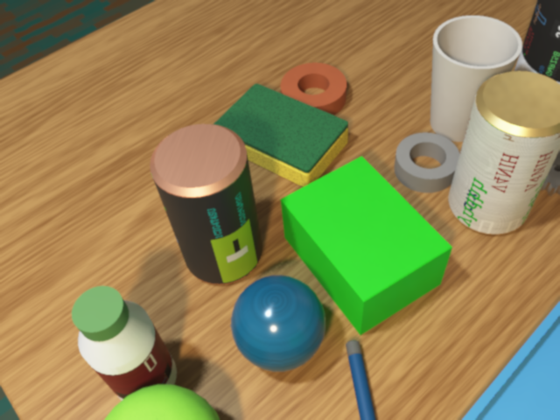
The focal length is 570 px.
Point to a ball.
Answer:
(278, 323)

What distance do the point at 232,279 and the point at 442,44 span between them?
0.906 ft

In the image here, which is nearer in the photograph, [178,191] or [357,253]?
[178,191]

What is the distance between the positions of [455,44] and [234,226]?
0.272 m

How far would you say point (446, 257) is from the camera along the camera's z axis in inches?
16.12

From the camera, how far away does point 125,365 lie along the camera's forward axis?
34.4cm

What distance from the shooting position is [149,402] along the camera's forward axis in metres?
0.332

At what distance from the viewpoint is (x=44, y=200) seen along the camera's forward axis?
0.525 m

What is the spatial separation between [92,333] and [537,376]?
11.75 inches

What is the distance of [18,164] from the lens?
1.820 feet

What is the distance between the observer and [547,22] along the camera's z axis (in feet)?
1.608

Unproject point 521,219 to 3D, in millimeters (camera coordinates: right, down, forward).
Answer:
(194, 7, 455)

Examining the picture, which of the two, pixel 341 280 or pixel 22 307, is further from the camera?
pixel 22 307

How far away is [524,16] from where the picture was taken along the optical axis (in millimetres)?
641

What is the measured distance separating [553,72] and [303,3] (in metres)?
0.307

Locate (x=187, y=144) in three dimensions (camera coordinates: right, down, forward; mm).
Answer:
(-63, -44, 385)

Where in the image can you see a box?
(364, 243)

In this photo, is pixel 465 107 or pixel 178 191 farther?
pixel 465 107

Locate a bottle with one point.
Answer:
(121, 342)

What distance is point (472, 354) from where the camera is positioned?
1.342ft
